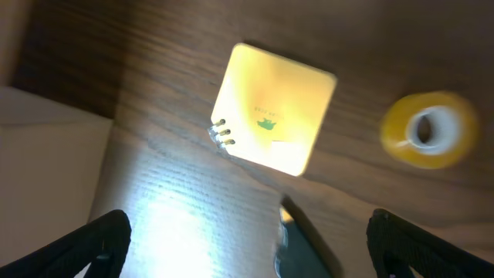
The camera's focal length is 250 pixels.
the yellow tape roll at (440, 106) depth from viewpoint: 174 mm
lateral and vertical gripper move to the yellow tape roll at (440, 106): right: 137 mm, up: 19 mm
